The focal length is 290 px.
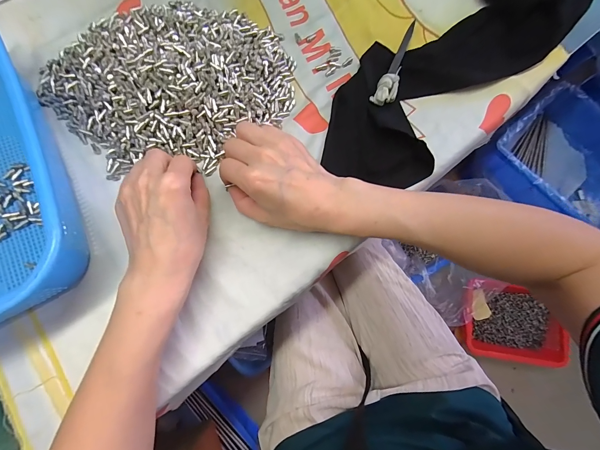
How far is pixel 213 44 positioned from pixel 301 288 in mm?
271

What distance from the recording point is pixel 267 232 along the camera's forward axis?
0.28 meters

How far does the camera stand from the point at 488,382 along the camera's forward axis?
1.271 ft

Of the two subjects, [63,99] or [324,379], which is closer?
[63,99]

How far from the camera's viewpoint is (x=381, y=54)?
0.31m

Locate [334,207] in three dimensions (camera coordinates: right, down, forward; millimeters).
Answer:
(29, -15, 238)

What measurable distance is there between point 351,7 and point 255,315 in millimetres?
359

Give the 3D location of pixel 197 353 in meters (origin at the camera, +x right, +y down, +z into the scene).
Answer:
(-0.091, 0.114, 0.254)

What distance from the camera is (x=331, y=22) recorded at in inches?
13.00

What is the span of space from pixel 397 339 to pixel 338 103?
1.098 ft

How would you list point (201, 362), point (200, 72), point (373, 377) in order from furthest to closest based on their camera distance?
point (373, 377)
point (200, 72)
point (201, 362)

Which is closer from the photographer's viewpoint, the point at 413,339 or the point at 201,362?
the point at 201,362

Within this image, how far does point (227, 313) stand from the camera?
0.26 metres

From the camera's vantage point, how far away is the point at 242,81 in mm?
300

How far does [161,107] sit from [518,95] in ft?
1.22

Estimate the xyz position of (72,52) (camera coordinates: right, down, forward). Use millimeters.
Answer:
(-243, -184, 307)

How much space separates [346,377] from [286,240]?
0.869ft

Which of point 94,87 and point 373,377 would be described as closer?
point 94,87

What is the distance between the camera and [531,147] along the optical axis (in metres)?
0.87

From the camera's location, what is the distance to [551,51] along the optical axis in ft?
1.01

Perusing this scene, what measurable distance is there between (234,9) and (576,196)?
1028 mm

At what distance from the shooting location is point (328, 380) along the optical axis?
414mm

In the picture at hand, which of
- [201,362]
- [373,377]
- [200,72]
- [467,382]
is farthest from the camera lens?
[373,377]
